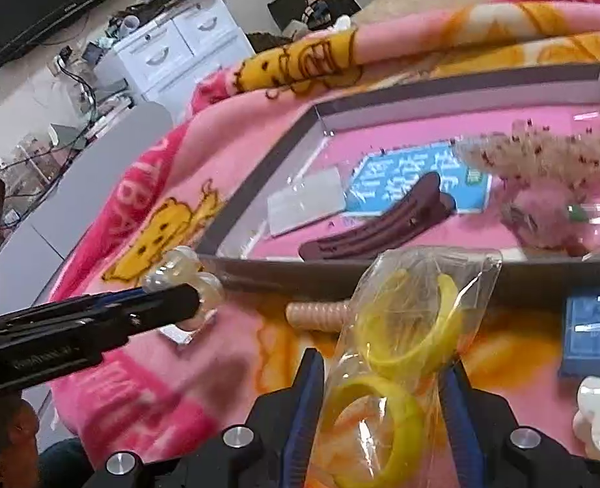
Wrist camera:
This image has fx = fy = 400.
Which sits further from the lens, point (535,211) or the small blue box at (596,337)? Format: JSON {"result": "point (535,211)"}
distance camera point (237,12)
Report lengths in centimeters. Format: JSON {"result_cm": 192.5}
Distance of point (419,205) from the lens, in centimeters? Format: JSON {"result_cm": 25.0}
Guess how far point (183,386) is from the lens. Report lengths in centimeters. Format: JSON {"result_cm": 26.4}
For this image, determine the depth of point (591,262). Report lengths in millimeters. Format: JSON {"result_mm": 135}
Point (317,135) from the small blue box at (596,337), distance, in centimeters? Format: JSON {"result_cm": 35.8}
